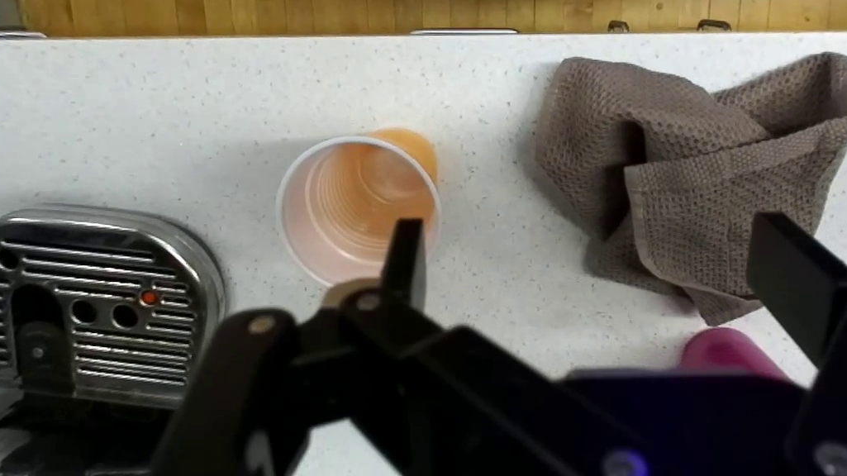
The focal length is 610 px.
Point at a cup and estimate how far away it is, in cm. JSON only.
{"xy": [359, 179], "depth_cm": 43.3}
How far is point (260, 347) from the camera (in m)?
0.102
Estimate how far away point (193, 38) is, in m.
0.424
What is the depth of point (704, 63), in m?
0.417
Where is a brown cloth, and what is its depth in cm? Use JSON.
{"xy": [668, 159], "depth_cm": 36.4}
